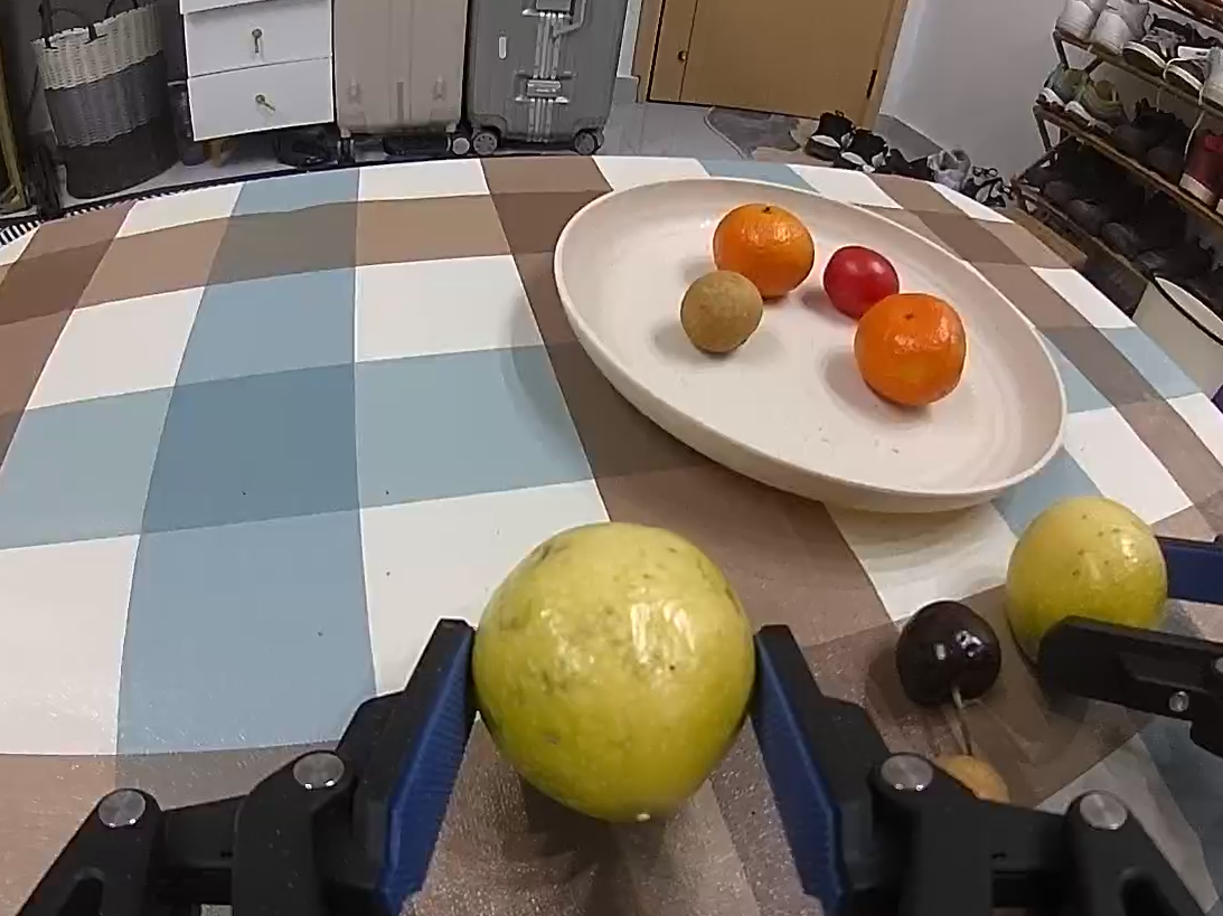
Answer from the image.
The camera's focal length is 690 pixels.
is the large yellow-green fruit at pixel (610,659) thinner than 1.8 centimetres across no
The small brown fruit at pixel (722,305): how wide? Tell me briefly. Approximately 2.9 centimetres.
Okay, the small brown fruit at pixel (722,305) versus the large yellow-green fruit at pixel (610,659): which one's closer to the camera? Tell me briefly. The large yellow-green fruit, I think.
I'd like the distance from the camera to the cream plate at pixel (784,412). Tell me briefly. I'd estimate 22.2 centimetres.
